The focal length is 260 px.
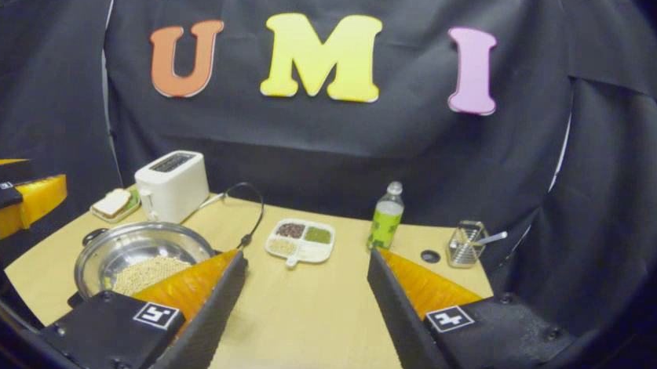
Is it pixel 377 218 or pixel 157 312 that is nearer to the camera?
pixel 157 312

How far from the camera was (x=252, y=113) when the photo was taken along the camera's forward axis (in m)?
0.71

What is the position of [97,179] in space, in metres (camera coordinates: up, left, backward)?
(-0.009, 0.803, -0.599)

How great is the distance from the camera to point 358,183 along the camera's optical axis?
0.78m

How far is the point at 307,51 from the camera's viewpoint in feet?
2.08

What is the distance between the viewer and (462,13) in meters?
0.52

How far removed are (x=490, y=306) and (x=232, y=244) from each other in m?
0.57

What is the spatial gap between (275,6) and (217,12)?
0.626ft

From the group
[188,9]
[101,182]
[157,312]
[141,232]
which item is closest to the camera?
[157,312]

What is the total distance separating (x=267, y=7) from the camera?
568mm

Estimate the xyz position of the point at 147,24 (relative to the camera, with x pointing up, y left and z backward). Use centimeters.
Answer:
(58.3, 59.1, -49.3)

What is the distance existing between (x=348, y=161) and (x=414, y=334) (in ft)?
2.25

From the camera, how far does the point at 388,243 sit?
565mm

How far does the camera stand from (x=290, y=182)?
79.1cm

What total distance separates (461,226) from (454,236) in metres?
0.04

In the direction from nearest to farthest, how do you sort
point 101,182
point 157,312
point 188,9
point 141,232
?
point 157,312 → point 141,232 → point 188,9 → point 101,182

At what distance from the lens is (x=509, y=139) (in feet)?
2.21

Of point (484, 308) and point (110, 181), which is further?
point (110, 181)

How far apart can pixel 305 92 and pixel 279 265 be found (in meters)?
0.54

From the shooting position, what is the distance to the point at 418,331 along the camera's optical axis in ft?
0.24

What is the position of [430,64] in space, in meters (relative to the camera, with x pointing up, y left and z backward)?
(0.384, -0.308, -0.607)

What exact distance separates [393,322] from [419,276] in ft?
0.10

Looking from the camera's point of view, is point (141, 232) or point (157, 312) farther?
point (141, 232)
